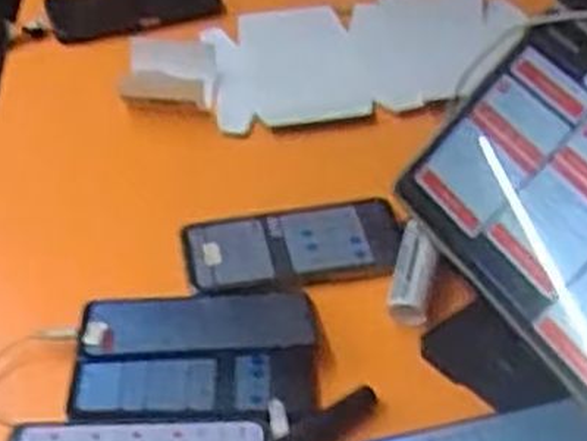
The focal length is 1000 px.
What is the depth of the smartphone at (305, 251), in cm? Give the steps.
Edge pixels: (185, 262), (402, 232)
True size across the line of sight ≈ 16.9 cm
Size in the image = √((402 − 185)² + (262 − 232)²) = 219 px
Distance = focal length × true size ÷ size in the image = 1000 × 16.9 ÷ 219 = 77.2 cm
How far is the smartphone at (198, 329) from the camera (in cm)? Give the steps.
Edge pixels: (79, 329), (316, 318)
True size across the line of sight ≈ 16.7 cm
Size in the image = √((316 − 79)² + (329 − 318)²) = 237 px
Distance = focal length × true size ÷ size in the image = 1000 × 16.7 ÷ 237 = 70.5 cm
